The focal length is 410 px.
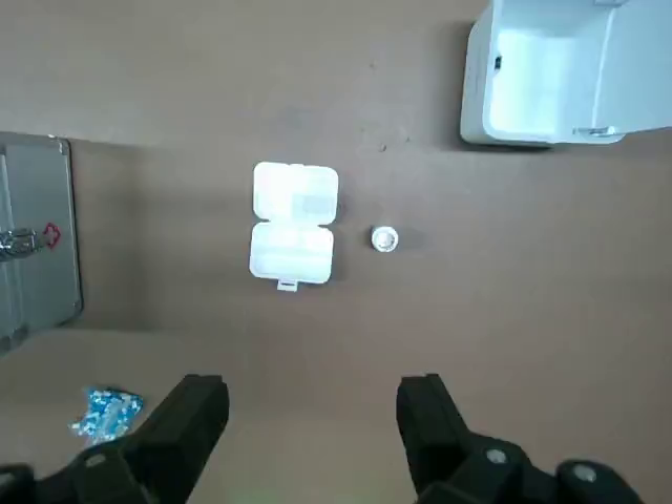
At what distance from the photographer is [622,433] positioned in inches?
23.76

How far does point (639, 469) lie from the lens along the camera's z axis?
61.5cm

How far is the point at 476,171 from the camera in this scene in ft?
1.749

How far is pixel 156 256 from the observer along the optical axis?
57.4cm

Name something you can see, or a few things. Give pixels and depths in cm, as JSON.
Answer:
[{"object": "medicine bottle", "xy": [384, 239], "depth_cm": 52.1}, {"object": "medicine box", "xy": [293, 225], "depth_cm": 54.3}]

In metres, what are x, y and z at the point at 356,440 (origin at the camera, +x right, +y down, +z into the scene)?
(0.026, 0.284, 0.624)

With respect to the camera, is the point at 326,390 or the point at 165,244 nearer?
the point at 165,244

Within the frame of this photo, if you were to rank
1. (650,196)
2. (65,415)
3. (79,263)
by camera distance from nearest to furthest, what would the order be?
1. (650,196)
2. (79,263)
3. (65,415)

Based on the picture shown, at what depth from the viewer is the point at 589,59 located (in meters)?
0.455

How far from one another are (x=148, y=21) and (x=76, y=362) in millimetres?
499

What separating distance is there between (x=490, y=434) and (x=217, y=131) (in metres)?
0.590

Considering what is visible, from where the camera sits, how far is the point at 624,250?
54.7 centimetres

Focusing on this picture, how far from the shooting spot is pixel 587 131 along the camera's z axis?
1.384 feet

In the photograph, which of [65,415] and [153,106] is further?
[65,415]

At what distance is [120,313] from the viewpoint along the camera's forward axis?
595mm

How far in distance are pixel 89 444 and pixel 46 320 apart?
249 mm

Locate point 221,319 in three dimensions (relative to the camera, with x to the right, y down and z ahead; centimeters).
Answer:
(-17.2, 9.2, 59.1)

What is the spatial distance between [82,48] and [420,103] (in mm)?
440
